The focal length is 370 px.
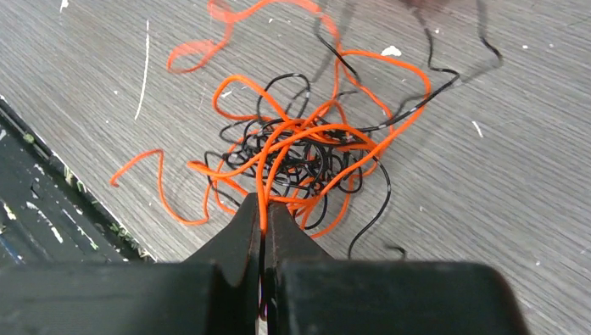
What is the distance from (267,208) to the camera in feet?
0.408

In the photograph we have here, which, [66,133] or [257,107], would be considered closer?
[257,107]

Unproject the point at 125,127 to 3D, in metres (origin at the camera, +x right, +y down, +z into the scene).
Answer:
(-0.124, -0.029, 0.258)

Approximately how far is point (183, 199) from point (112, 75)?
0.119 metres

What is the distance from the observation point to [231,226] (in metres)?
0.106

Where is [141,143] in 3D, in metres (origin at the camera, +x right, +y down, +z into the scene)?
(-0.109, -0.017, 0.252)

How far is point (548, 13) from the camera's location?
0.658 feet

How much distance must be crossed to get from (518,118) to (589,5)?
0.226 ft

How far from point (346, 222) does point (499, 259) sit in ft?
0.249

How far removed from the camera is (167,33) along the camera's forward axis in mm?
264

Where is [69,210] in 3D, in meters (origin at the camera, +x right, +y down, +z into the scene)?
(-0.166, 0.032, 0.257)

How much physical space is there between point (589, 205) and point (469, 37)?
103 millimetres

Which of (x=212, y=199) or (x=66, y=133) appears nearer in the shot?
(x=212, y=199)

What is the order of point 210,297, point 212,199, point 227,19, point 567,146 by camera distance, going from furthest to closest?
1. point 227,19
2. point 212,199
3. point 567,146
4. point 210,297

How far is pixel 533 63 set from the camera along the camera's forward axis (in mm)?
198

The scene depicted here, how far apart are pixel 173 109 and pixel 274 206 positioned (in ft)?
0.512

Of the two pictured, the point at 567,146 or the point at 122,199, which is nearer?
the point at 567,146

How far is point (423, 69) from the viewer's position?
0.694ft

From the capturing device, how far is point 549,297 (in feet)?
0.584

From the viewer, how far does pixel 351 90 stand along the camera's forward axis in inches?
8.67

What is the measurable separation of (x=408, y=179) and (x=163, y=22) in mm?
208

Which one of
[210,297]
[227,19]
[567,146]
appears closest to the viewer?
[210,297]

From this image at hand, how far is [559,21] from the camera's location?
199 millimetres
